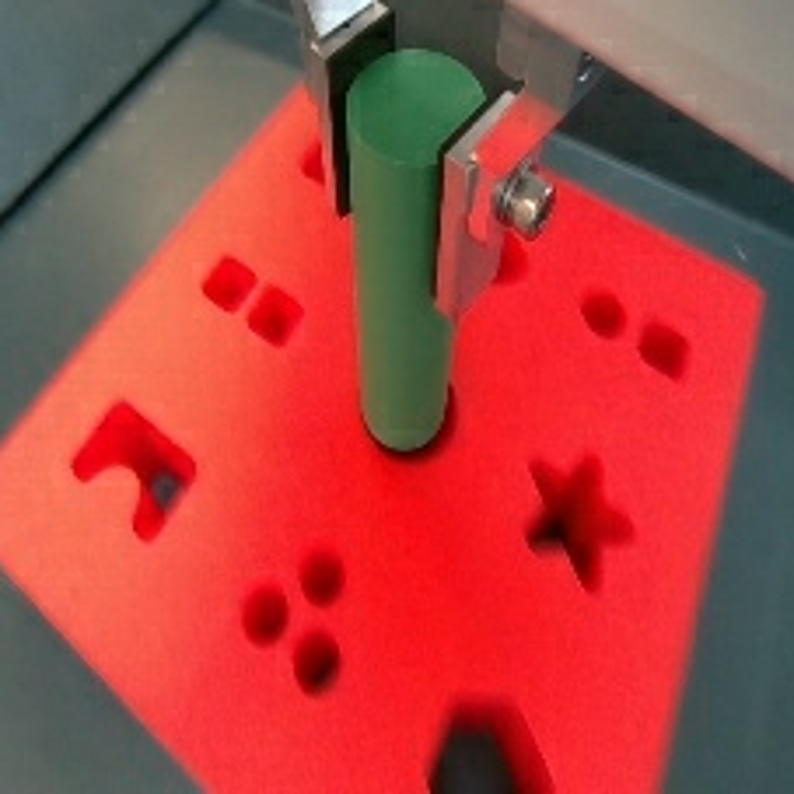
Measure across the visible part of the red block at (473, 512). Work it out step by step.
Physical span ≈ 23.7 cm
Opposite edges: (57, 379), (700, 585)
Span in the image = √((700 - 57)² + (585 - 379)²) = 675 px
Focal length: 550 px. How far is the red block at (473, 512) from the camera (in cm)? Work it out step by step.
Depth = focal length × physical span / span in the image = 550 × 23.7 / 675 = 19.3 cm
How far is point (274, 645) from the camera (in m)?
0.169
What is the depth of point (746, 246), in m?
0.302
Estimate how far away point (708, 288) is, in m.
0.228
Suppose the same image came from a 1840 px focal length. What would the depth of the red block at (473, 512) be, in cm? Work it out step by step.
Depth = focal length × physical span / span in the image = 1840 × 23.7 / 675 = 64.6 cm
